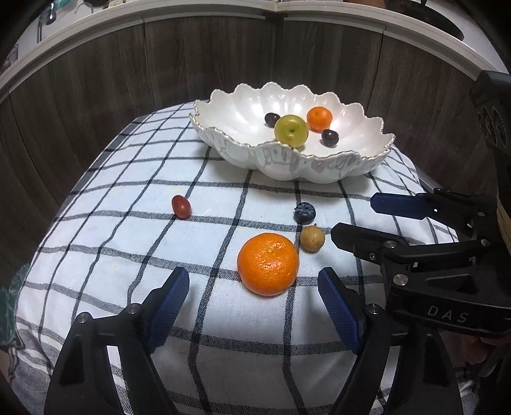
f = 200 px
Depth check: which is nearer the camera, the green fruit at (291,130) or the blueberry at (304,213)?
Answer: blueberry
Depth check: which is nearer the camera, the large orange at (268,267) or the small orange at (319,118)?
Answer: large orange
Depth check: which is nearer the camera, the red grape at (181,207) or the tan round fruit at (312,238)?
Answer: tan round fruit
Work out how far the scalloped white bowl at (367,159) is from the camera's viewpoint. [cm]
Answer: 16.4
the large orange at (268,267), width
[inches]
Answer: 1.7
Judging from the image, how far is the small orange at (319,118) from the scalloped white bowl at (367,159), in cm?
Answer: 16.3
